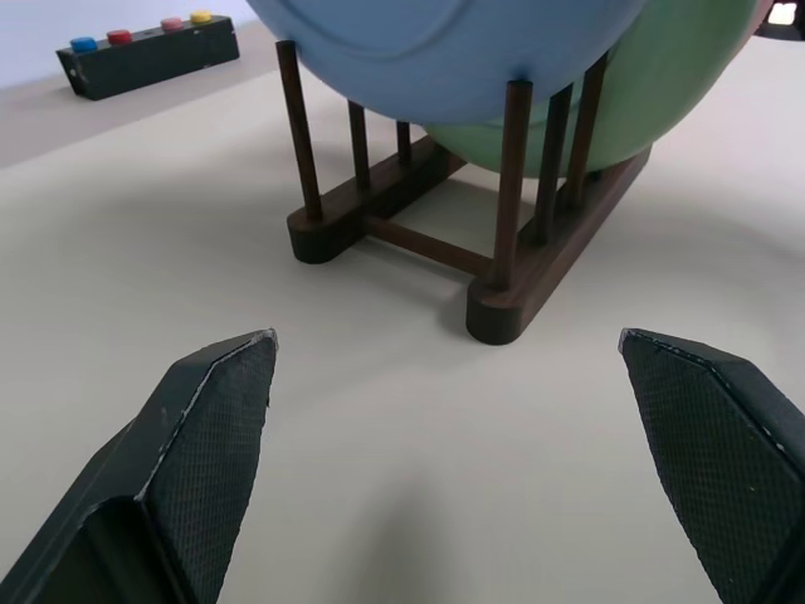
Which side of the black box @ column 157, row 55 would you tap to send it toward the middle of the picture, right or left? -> left
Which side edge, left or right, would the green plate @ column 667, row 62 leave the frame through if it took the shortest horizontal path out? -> right
